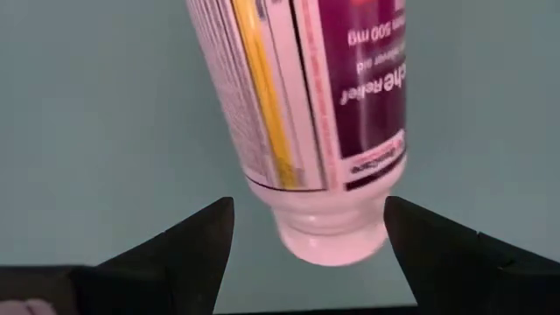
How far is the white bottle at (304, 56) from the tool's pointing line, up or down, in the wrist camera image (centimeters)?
The gripper's vertical error to the white bottle at (304, 56), expressed in its own frame, is 5.5 centimetres up.

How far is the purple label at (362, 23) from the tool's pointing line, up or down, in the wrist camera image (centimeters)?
The gripper's vertical error to the purple label at (362, 23), expressed in its own frame, is 6.3 centimetres up.

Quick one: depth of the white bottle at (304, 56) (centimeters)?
The camera's distance to the white bottle at (304, 56) comes out to 7.0 centimetres.

